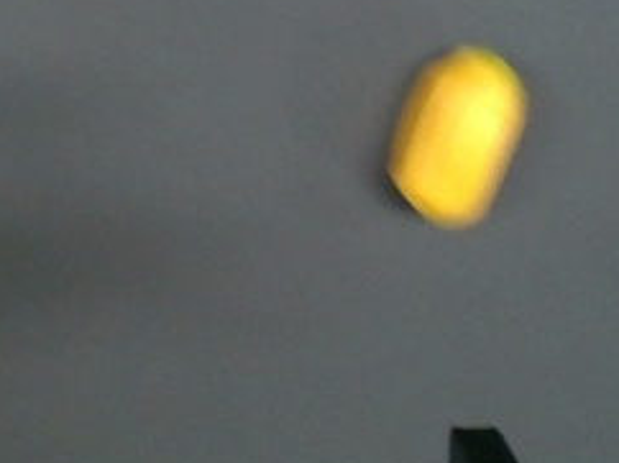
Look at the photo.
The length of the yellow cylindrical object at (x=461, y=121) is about three inches.
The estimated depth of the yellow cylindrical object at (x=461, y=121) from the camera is eighteen inches.
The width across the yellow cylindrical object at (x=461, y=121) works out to two inches.
